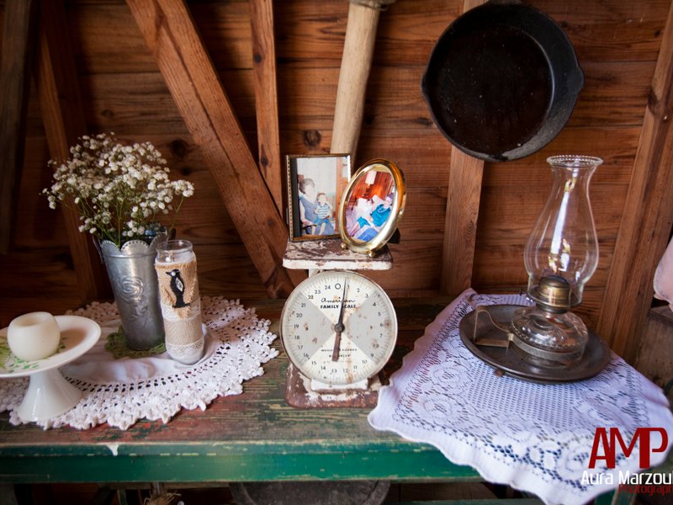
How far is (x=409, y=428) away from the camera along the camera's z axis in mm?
806

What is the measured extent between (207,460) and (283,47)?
3.38ft

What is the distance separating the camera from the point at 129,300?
0.95 metres

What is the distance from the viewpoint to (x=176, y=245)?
0.94 m

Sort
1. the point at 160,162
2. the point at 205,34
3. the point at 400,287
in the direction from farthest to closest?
the point at 400,287 > the point at 205,34 > the point at 160,162

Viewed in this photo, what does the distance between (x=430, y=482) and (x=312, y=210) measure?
1.19 metres

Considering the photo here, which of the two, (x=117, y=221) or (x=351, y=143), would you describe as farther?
(x=351, y=143)

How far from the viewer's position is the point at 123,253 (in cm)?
90

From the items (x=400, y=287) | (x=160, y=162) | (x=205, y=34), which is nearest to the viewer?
(x=160, y=162)

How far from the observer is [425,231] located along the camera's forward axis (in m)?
1.39

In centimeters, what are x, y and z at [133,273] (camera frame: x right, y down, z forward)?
(-45, 5, 93)

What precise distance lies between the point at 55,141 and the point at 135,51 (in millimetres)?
326

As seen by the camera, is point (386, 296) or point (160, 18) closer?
point (386, 296)

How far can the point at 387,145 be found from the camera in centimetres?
128

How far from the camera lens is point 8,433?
783 millimetres

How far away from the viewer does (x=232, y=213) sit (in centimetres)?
123

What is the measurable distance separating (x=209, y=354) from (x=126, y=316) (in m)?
0.21

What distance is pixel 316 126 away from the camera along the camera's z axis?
125 centimetres

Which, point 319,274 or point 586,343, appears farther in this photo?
point 586,343

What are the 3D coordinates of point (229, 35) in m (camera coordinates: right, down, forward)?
(-0.29, -0.59, 1.16)

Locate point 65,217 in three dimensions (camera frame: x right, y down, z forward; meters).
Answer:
(-0.79, -0.10, 1.22)

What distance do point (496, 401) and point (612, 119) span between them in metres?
0.94

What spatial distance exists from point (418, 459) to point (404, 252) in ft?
2.30
